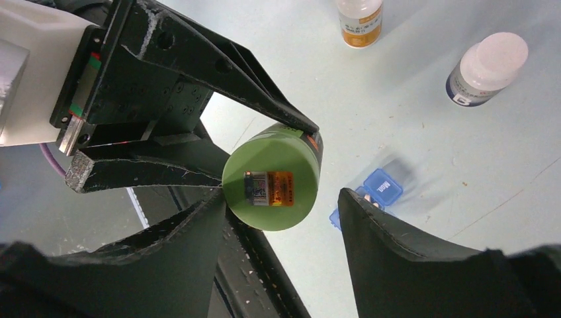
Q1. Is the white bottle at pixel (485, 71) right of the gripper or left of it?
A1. Right.

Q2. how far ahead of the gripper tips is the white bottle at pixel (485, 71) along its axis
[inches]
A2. Around 5.5 inches.

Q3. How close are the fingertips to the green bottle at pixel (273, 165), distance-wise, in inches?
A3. Around 0.7 inches.

